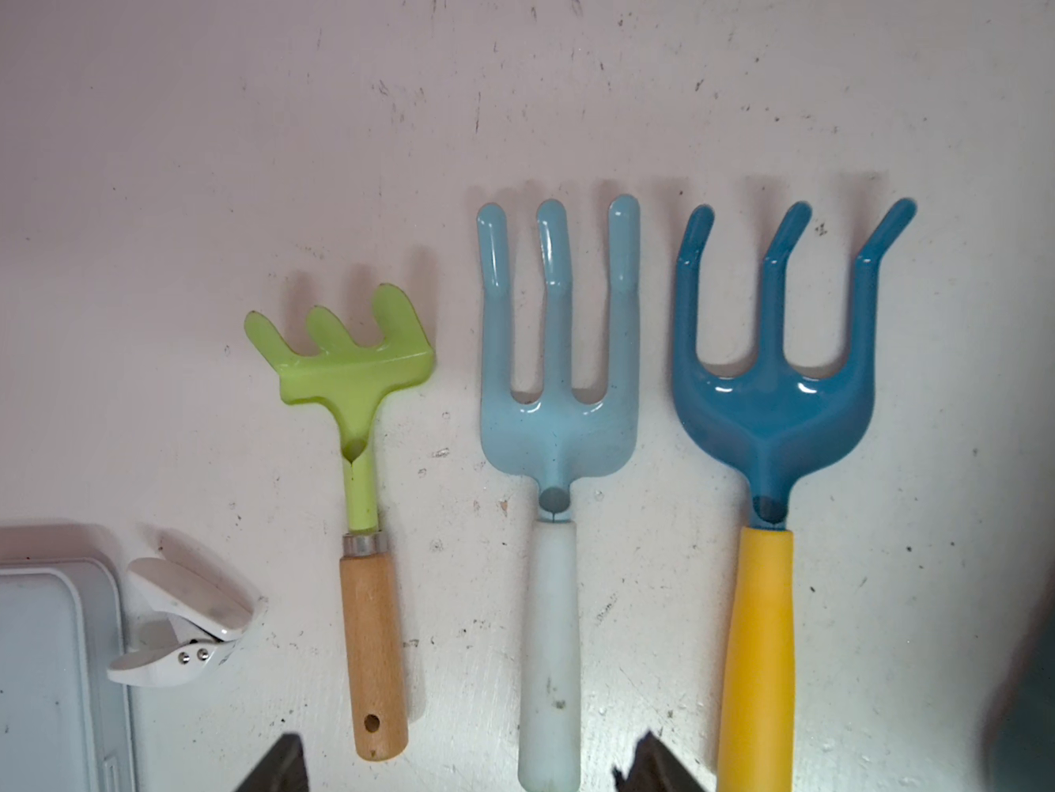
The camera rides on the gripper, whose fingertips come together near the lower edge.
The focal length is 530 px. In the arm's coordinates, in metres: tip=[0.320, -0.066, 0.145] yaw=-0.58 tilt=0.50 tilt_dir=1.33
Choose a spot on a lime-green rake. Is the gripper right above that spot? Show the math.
Lime-green rake: pixel (371, 642)
Spot straight below the gripper: (519, 593)
Error right in the picture ≈ -0.060 m
Error up in the picture ≈ -0.016 m
Picture right, in the arm's axes = (cos(yaw), sin(yaw)) = (cos(-0.58), sin(-0.58)) = (0.836, -0.548)
Picture up, in the arm's axes = (-sin(yaw), cos(yaw)) = (0.548, 0.836)
Move = error right · picture right + error up · picture up = -0.060 · (0.836, -0.548) + (-0.016) · (0.548, 0.836) = (-0.059, 0.020) m
Goal = tip + move = (0.320, -0.066) + (-0.059, 0.020) = (0.261, -0.046) m
Length of the move = √((-0.059)² + 0.020²) = 0.062 m
Lined up (within 0.02 m)? 0.062 ≥ 0.02, so no
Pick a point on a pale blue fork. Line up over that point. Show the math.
Pale blue fork: pixel (552, 657)
Spot straight below the gripper: (519, 593)
Error right in the picture ≈ 0.014 m
Error up in the picture ≈ -0.018 m
Picture right, in the arm's axes = (cos(yaw), sin(yaw)) = (cos(-0.58), sin(-0.58)) = (0.836, -0.548)
Picture up, in the arm's axes = (-sin(yaw), cos(yaw)) = (0.548, 0.836)
Move = error right · picture right + error up · picture up = 0.014 · (0.836, -0.548) + (-0.018) · (0.548, 0.836) = (0.002, -0.023) m
Goal = tip + move = (0.320, -0.066) + (0.002, -0.023) = (0.322, -0.089) m
Length of the move = √(0.002² + (-0.023)²) = 0.023 m
Lined up to begin with (within 0.02 m)? 0.023 ≥ 0.02, so no
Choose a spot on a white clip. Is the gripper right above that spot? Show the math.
White clip: pixel (186, 626)
Spot straight below the gripper: (519, 593)
Error right in the picture ≈ -0.146 m
Error up in the picture ≈ -0.014 m
Picture right, in the arm's axes = (cos(yaw), sin(yaw)) = (cos(-0.58), sin(-0.58)) = (0.836, -0.548)
Picture up, in the arm's axes = (-sin(yaw), cos(yaw)) = (0.548, 0.836)
Move = error right · picture right + error up · picture up = -0.146 · (0.836, -0.548) + (-0.014) · (0.548, 0.836) = (-0.130, 0.068) m
Goal = tip + move = (0.320, -0.066) + (-0.130, 0.068) = (0.190, 0.002) m
Length of the move = √((-0.130)² + 0.068²) = 0.147 m
Lined up (within 0.02 m)? 0.147 ≥ 0.02, so no
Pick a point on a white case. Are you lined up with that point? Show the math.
White case: pixel (31, 739)
Spot straight below the gripper: (519, 593)
Error right in the picture ≈ -0.222 m
Error up in the picture ≈ -0.064 m
Picture right, in the arm's axes = (cos(yaw), sin(yaw)) = (cos(-0.58), sin(-0.58)) = (0.836, -0.548)
Picture up, in the arm's axes = (-sin(yaw), cos(yaw)) = (0.548, 0.836)
Move = error right · picture right + error up · picture up = -0.222 · (0.836, -0.548) + (-0.064) · (0.548, 0.836) = (-0.221, 0.068) m
Goal = tip + move = (0.320, -0.066) + (-0.221, 0.068) = (0.099, 0.002) m
Length of the move = √((-0.221)² + 0.068²) = 0.231 m
Lined up (within 0.02 m)? 0.231 ≥ 0.02, so no
